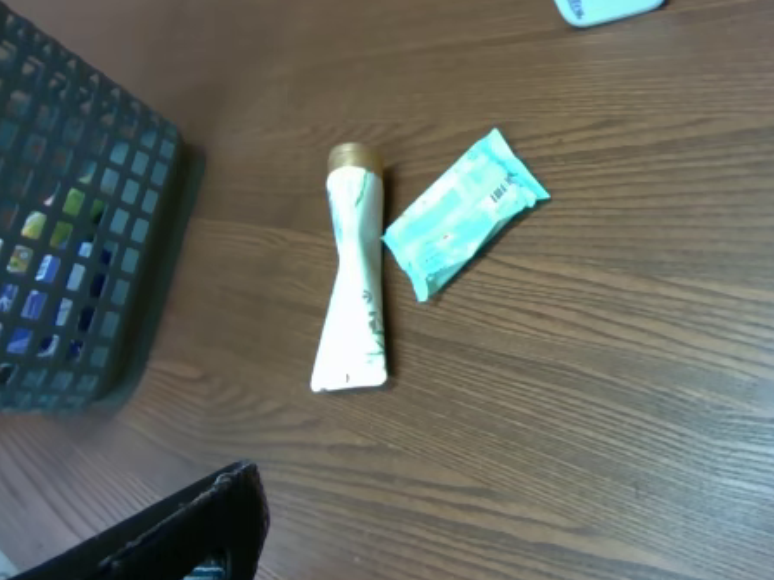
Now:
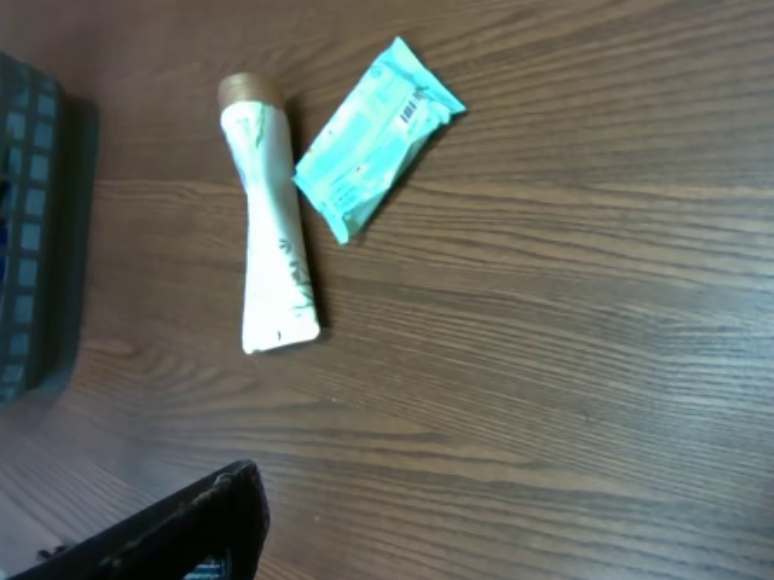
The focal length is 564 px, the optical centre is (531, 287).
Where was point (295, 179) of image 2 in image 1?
[384, 239]
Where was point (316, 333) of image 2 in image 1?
[382, 380]
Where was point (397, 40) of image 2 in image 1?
[494, 131]
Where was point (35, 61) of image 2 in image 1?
[156, 109]
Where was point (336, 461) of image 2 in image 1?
[385, 505]
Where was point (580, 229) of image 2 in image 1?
[646, 315]
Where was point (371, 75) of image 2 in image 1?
[468, 158]
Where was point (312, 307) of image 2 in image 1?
[383, 355]
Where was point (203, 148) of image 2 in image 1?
[298, 201]
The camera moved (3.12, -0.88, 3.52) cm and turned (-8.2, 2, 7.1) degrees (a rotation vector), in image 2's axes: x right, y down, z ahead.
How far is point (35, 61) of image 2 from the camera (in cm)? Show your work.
Same point in image 1: (156, 109)
Lens distortion: small
Corrected for the turn = (156, 109) rotated by (8.2, -2, -7.1) degrees = (80, 64)
Shift in x = 80 - 35 = 45 px
Pixels from centre = 80 - 531 = -451 px
Depth = (focal length * move right - pixels from centre * move ahead) / shift = (564 * 3.12 - (-451) * 3.52) / 45 = (1759.68 - (-1587.52)) / 45 = 3347.2 / 45 = 74.4 cm
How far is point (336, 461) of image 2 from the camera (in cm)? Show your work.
Same point in image 1: (385, 505)
Lens distortion: small
Corrected for the turn = (385, 505) rotated by (8.2, -2, -7.1) degrees = (393, 435)
Shift in x = 393 - 336 = 57 px
Pixels from centre = 393 - 531 = -138 px
Depth = (focal length * move right - pixels from centre * move ahead) / shift = (564 * 3.12 - (-138) * 3.52) / 57 = (1759.68 - (-485.76)) / 57 = 2245.44 / 57 = 39.4 cm
